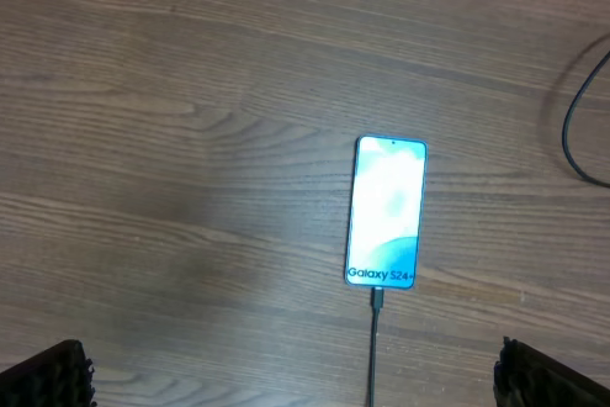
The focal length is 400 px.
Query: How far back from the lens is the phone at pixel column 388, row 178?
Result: 42.1 cm
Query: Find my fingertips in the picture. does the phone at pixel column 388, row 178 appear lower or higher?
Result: higher
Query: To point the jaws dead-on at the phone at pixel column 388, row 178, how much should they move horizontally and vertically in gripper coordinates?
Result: right: 11.2 cm, then down: 7.1 cm
